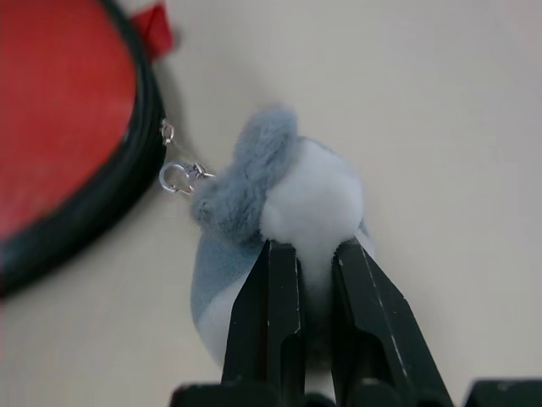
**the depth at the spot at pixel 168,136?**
17.2 centimeters

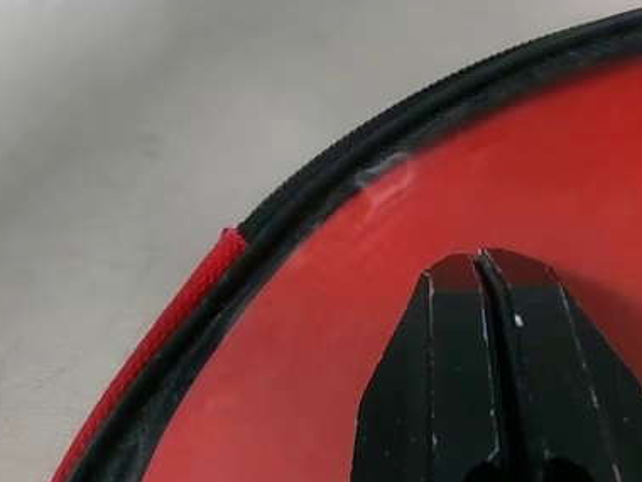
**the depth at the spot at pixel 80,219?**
15.9 centimeters

